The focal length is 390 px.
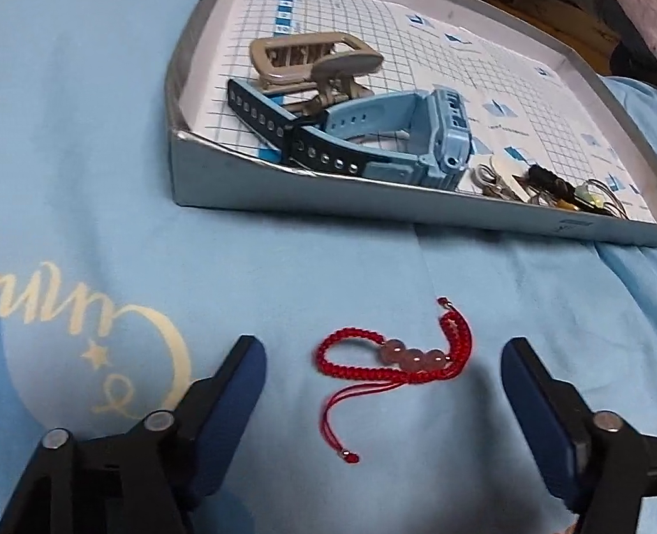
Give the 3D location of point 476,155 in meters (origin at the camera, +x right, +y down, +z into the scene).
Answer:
(0.081, -0.062, 0.202)

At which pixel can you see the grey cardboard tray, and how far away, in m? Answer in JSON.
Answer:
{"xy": [326, 196], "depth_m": 0.141}

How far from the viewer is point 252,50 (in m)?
0.152

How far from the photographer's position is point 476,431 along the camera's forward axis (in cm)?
11.2

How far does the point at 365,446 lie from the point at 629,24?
67.4cm

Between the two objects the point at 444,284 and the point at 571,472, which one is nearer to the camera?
the point at 571,472

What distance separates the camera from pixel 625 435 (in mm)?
59

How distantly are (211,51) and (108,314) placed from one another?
0.141 m

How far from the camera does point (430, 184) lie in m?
0.142

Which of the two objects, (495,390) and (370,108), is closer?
(495,390)

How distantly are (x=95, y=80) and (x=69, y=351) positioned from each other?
120mm

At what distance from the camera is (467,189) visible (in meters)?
0.187

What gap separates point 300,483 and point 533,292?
12.9cm

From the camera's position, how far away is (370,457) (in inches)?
4.07

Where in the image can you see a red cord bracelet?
(400, 360)

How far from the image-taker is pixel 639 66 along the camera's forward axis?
419 millimetres

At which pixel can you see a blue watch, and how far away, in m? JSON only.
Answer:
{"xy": [428, 135], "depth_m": 0.144}

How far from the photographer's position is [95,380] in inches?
3.73

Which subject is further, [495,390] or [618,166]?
[618,166]

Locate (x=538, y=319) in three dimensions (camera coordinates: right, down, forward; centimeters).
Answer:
(8.9, 2.4, 15.0)
